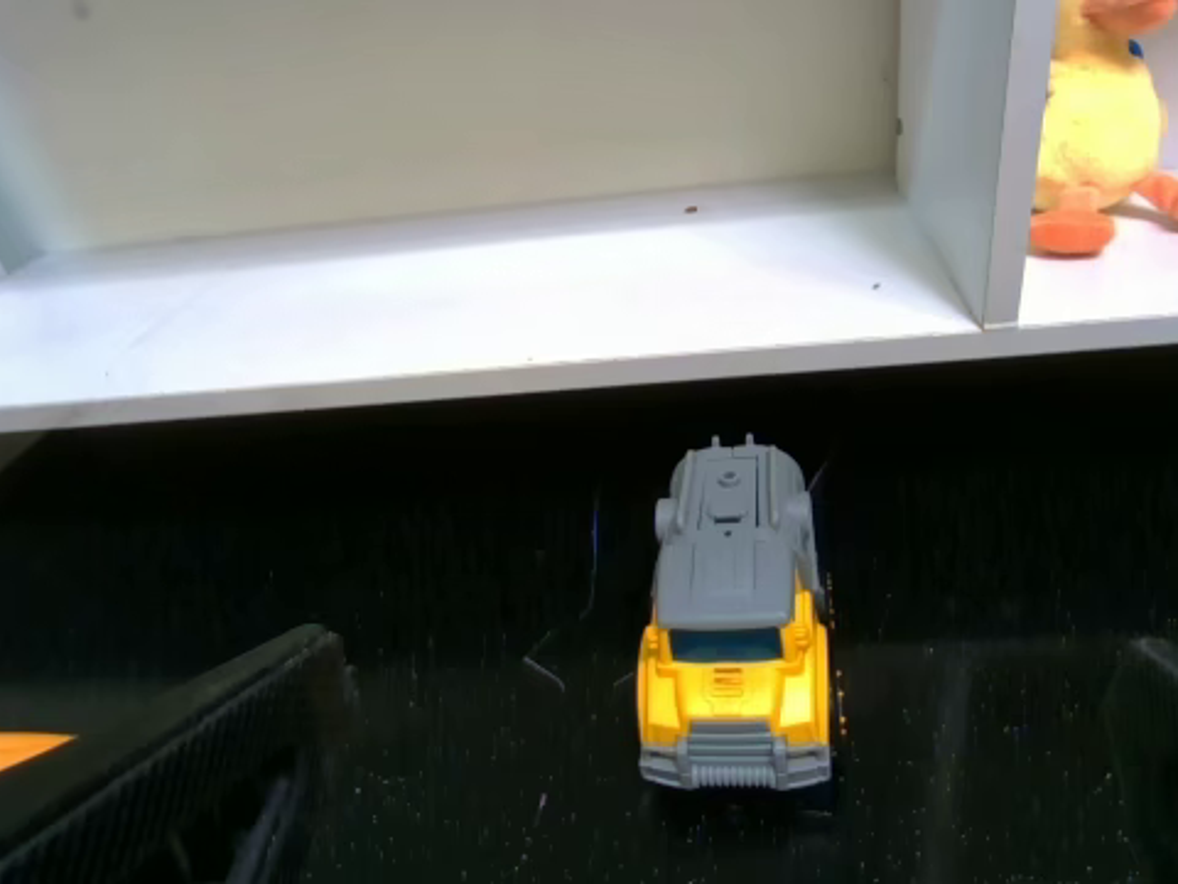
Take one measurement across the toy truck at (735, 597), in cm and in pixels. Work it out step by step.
Actual size ≈ 10.8 cm
Edge pixels: (735, 448), (735, 787)
Size in the image = 787 − 448 = 339 px
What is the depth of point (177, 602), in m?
0.350
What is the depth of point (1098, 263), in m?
0.320
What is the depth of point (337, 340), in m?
0.338
